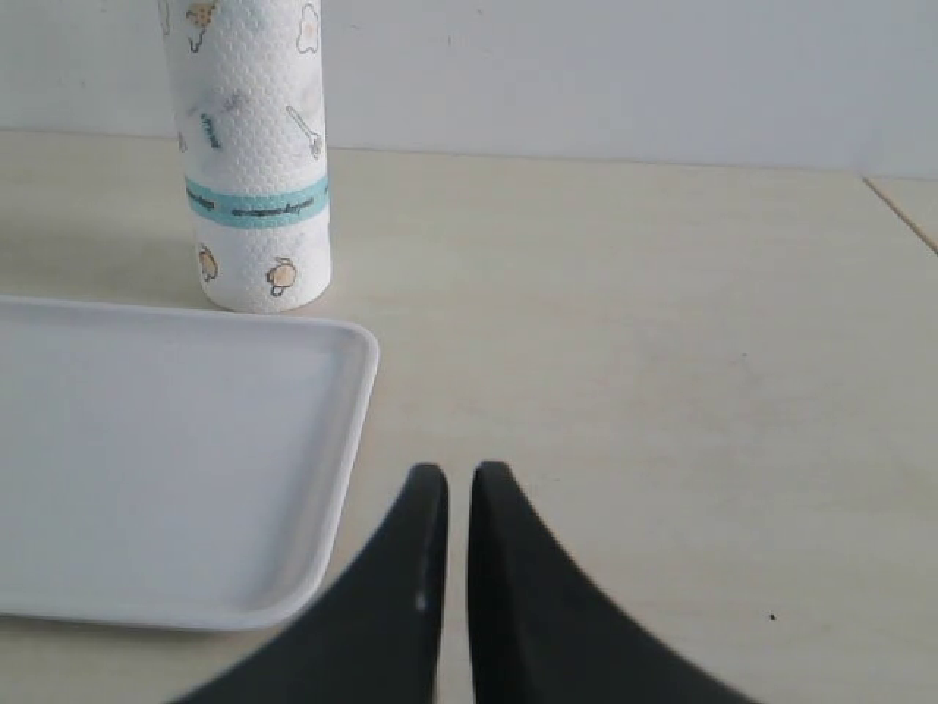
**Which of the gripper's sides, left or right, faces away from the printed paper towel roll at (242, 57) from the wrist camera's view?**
right

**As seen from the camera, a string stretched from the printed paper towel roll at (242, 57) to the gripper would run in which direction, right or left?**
right

